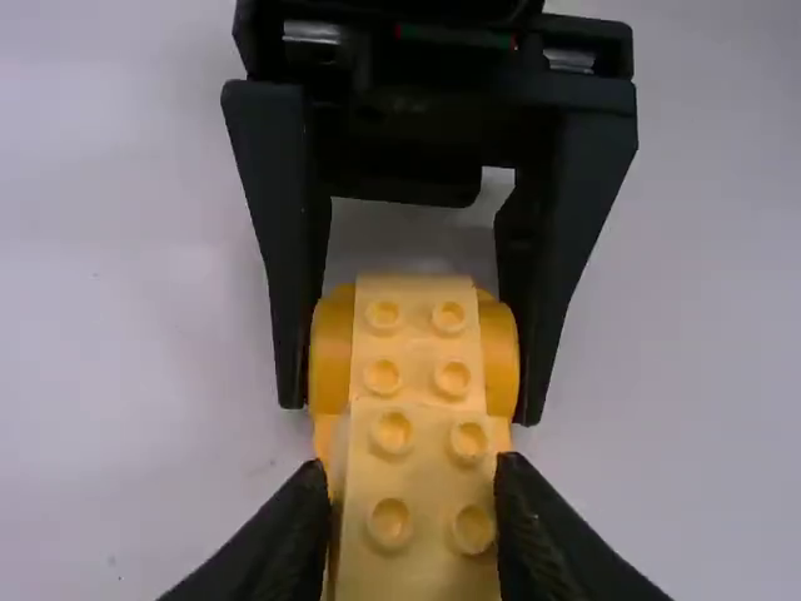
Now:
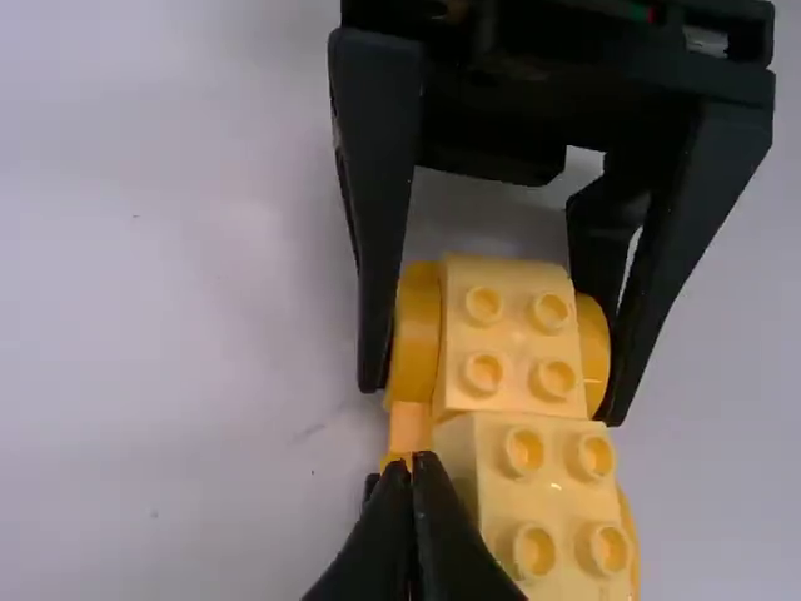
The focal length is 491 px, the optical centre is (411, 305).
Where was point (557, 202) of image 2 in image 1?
[487, 221]
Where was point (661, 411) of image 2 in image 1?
[598, 411]
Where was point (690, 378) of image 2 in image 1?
[625, 377]
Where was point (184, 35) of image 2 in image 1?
[137, 105]
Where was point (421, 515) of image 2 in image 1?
on the gripper
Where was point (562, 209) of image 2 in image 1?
[492, 228]
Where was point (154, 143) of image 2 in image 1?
[108, 203]
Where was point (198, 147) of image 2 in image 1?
[148, 203]
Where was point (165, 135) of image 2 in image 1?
[118, 195]
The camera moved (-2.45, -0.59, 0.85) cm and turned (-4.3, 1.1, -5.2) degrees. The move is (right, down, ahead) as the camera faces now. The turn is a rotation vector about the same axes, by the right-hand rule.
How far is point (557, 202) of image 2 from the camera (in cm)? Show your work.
Same point in image 1: (487, 221)
Lens distortion: small
With the camera's turn undone = (487, 221) rotated by (4.3, -1.1, 5.2) degrees = (488, 190)
Shift in x = 488 - 557 = -69 px
Pixels from centre = 488 - 411 = 77 px
Depth = (focal length × move right - pixels from centre × move ahead) / shift = (491 × (-2.45) - 77 × 0.85) / (-69) = (-1202.95 - 65.45) / (-69) = -1268.4 / (-69) = 18.4 cm
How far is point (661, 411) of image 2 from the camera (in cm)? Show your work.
Same point in image 1: (598, 411)
Lens distortion: small
With the camera's turn undone = (598, 411) rotated by (4.3, -1.1, 5.2) degrees = (576, 388)
Shift in x = 576 - 661 = -85 px
Pixels from centre = 576 - 411 = 165 px
Depth = (focal length × move right - pixels from centre × move ahead) / shift = (491 × (-2.45) - 165 × 0.85) / (-85) = (-1202.95 - 140.25) / (-85) = -1343.2 / (-85) = 15.8 cm
